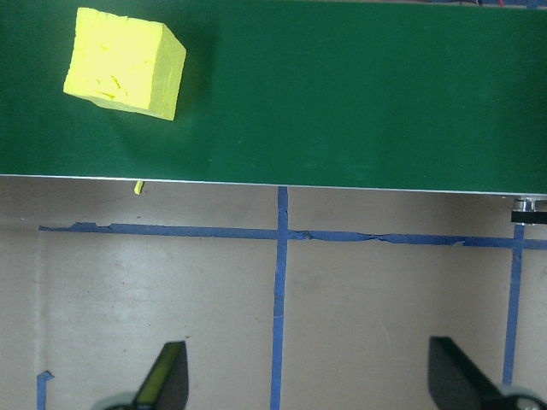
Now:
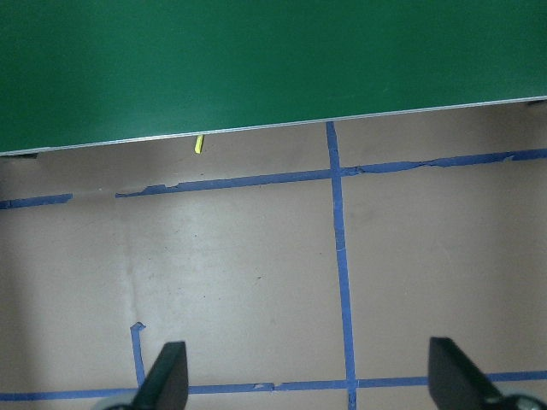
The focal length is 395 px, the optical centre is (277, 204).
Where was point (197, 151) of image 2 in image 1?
[137, 192]
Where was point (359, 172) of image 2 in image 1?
[307, 237]
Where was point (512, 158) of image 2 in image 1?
[463, 243]
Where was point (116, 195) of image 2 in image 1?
[40, 227]
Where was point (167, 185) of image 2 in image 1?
[98, 224]
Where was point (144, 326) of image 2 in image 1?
[52, 376]
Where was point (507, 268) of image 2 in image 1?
hidden
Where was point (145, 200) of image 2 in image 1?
[72, 237]
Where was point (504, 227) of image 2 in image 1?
[448, 313]
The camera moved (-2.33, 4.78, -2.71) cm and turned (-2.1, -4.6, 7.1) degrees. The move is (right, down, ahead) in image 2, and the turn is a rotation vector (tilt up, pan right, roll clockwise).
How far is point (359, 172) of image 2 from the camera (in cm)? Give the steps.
Same point in image 1: (307, 237)
Lens distortion: small
With the camera's turn undone = (307, 237) rotated by (2.1, 4.6, -7.1) degrees = (342, 217)
Shift in y = 217 - 172 = 45 px
Pixels from centre = 217 - 204 = 13 px
Depth = (focal length * move down - pixels from centre * move ahead) / shift = (395 * 4.78 - 13 * (-2.71)) / 45 = (1888.1 - (-35.23)) / 45 = 1923.33 / 45 = 42.7 cm
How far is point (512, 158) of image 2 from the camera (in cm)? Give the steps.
Same point in image 1: (463, 243)
Lens distortion: small
With the camera's turn undone = (463, 243) rotated by (2.1, 4.6, -7.1) degrees = (506, 204)
Shift in y = 204 - 158 = 46 px
Pixels from centre = 204 - 204 = 0 px
Depth = (focal length * move down - pixels from centre * move ahead) / shift = (395 * 4.78 - 0 * (-2.71)) / 46 = (1888.1 - 0) / 46 = 1888.1 / 46 = 41.0 cm
